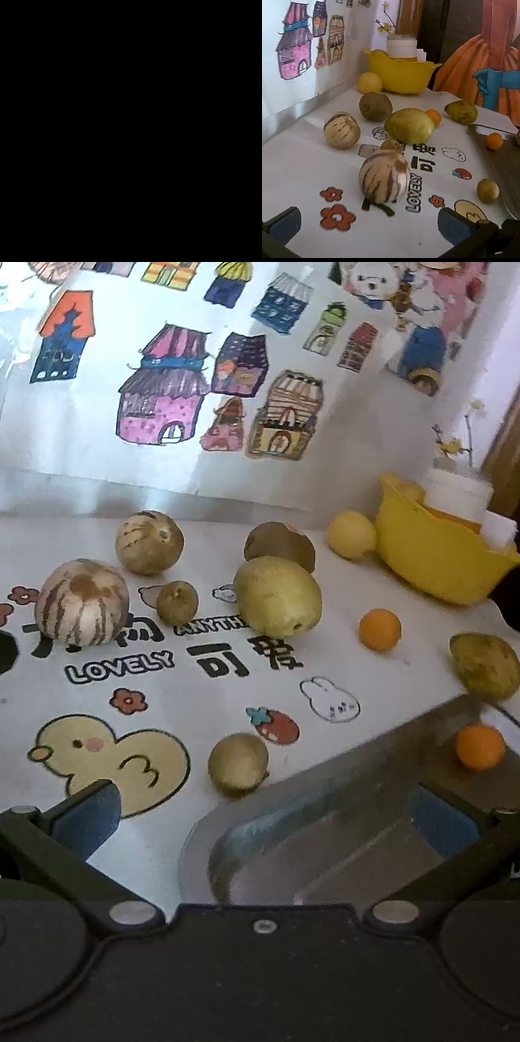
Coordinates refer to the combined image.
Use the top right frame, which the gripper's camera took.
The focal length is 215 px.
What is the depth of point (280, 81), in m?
0.249
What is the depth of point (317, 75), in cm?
33.7
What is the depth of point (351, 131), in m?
0.261
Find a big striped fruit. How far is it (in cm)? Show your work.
Location: (383, 180)
Endpoints: (377, 150), (389, 201)
Apparent size = sqrt((389 - 377)^2 + (201 - 150)^2) = 52 px
Physical size: about 4.8 cm
Distance from the camera = focal length * physical size / apparent size = 215 * 4.8 / 52 = 19.8 cm
